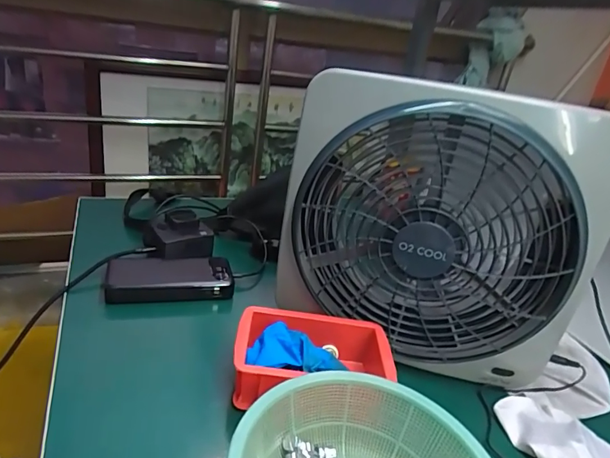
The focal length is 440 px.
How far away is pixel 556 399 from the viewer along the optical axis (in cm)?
48.8

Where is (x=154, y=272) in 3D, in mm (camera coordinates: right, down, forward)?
(-197, 57, 561)

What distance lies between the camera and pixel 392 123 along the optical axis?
414 millimetres

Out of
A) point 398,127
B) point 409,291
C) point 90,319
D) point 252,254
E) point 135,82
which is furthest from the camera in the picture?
point 135,82

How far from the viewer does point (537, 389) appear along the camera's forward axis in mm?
495

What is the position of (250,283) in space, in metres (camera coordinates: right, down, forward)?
(-0.078, 0.078, 0.618)

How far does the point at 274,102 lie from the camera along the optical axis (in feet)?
6.22

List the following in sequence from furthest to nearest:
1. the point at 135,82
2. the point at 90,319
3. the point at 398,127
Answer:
the point at 135,82 > the point at 90,319 > the point at 398,127

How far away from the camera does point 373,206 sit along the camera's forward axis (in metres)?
0.43

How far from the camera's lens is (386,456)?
38.2 cm

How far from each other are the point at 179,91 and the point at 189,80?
0.07 meters

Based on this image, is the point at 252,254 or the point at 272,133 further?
the point at 272,133

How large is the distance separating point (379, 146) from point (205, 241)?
12.15 inches

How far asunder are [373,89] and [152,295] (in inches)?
13.70

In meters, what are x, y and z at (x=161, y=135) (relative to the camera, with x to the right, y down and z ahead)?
(-0.573, -0.370, 1.710)

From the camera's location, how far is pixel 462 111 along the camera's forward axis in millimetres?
412

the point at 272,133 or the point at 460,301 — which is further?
the point at 272,133

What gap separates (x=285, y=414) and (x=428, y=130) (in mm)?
282

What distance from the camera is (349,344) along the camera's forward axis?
1.582ft

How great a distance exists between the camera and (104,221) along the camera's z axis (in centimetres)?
80.8

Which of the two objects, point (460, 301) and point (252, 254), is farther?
point (252, 254)

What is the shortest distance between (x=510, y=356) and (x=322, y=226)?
23.8cm

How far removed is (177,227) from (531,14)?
1.88m
